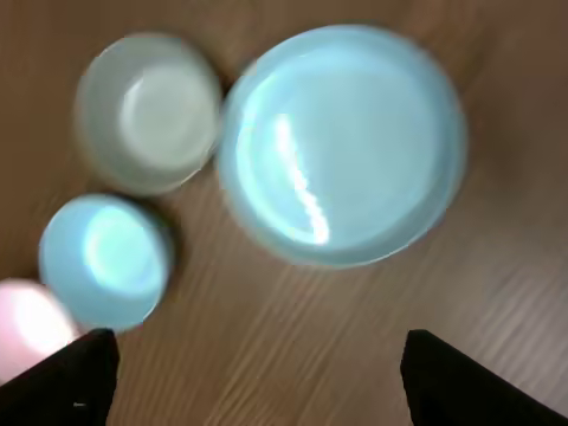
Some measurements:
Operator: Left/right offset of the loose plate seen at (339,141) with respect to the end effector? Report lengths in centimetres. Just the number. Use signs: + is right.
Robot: 6.9
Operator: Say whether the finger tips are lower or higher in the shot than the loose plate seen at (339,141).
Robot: lower
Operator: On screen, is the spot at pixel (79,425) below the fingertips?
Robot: yes
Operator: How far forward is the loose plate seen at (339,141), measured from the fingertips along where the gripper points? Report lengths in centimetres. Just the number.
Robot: 24.0
